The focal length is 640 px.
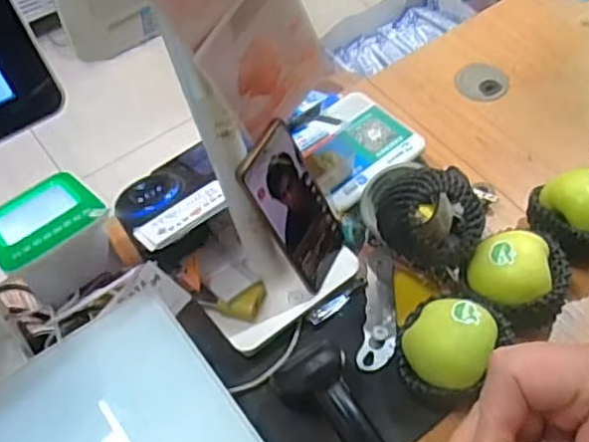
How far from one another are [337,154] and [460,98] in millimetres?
206

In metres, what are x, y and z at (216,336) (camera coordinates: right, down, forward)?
(-0.074, 0.111, 0.626)

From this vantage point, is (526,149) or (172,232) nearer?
(172,232)

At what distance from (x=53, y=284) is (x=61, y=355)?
0.128 metres

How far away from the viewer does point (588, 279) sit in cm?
63.7

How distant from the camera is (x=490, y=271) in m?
0.582

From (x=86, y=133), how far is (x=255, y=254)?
151.7 centimetres

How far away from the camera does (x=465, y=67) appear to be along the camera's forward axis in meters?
0.822

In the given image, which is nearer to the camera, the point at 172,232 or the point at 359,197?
the point at 172,232

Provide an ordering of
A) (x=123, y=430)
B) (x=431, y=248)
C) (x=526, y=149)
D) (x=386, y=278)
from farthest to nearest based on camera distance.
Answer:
(x=526, y=149), (x=386, y=278), (x=431, y=248), (x=123, y=430)

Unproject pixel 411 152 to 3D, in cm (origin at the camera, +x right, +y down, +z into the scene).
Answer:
(12.8, -7.5, 69.5)

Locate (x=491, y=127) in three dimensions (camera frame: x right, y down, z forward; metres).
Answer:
(0.241, -0.114, 0.768)

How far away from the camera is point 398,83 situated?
0.817 m

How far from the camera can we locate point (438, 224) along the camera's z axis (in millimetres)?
651

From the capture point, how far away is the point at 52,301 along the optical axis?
0.645m

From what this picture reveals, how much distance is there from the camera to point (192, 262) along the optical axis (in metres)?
0.624

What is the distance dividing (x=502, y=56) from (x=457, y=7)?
14.8 cm

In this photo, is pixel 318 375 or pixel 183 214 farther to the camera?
pixel 183 214

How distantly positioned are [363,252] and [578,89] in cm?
36.7

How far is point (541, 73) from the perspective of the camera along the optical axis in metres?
0.810

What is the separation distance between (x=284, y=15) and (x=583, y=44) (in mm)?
518

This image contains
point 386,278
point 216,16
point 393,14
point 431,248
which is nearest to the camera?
point 216,16

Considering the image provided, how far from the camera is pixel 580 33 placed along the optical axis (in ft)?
2.745
